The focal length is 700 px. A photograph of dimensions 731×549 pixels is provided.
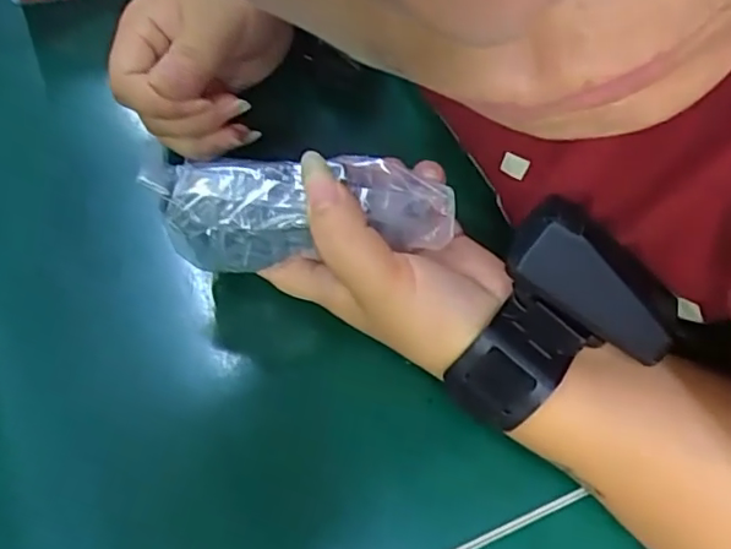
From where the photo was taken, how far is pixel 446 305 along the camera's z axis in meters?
0.262

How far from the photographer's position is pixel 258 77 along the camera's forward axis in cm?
36.5

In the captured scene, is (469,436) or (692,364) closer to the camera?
(692,364)

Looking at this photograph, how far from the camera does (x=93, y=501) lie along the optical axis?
530 millimetres

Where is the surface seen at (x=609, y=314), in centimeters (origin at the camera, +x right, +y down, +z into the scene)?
(9.2, 1.5, 26.3)

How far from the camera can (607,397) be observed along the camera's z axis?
267 mm

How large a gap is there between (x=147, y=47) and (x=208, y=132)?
0.044 m

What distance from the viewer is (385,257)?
0.255 m

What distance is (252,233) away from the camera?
263 mm

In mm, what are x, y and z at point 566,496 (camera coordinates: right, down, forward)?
(85, 94, 295)

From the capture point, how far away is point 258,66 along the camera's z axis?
359 mm

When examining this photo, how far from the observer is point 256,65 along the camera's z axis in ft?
1.171

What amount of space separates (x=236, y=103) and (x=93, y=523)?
364 mm

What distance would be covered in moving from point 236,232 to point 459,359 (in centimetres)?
9.9

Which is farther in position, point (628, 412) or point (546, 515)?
point (546, 515)

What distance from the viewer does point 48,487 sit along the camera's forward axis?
489mm

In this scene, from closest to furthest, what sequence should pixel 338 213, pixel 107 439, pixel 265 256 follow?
1. pixel 338 213
2. pixel 265 256
3. pixel 107 439

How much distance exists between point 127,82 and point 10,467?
0.972 feet

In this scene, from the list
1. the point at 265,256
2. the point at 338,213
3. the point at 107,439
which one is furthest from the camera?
the point at 107,439

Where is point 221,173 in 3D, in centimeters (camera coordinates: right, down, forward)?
(-5.5, -3.9, 26.7)

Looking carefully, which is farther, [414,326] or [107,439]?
[107,439]

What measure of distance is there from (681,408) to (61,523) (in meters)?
0.421
